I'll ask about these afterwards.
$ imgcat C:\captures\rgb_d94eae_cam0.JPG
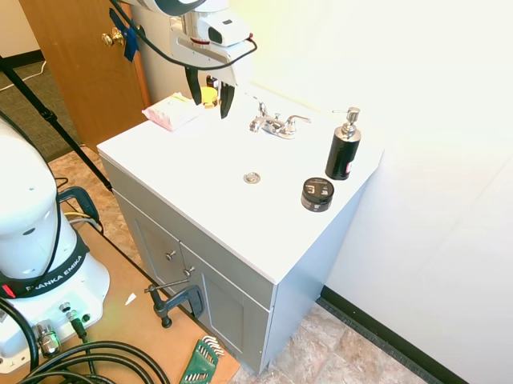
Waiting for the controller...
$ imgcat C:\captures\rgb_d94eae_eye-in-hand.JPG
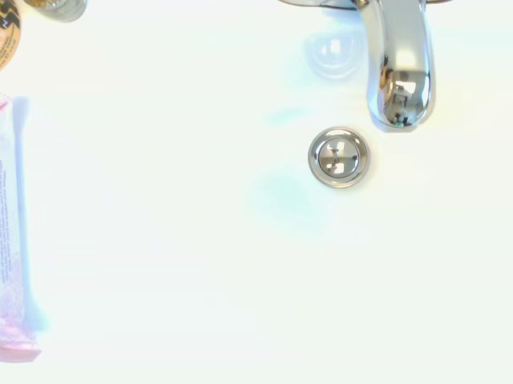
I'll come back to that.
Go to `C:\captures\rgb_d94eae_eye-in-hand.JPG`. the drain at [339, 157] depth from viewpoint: 46.1cm
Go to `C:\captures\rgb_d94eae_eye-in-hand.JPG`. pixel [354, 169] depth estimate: 46.1cm
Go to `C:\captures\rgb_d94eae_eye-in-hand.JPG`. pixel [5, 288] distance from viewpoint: 46.5cm
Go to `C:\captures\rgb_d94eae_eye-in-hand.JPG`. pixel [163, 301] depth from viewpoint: 46.5cm
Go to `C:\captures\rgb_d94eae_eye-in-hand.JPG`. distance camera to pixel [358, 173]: 46.0cm
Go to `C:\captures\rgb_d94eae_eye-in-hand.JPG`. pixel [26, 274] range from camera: 47.1cm
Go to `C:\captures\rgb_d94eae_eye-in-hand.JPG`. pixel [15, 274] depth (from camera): 46.8cm
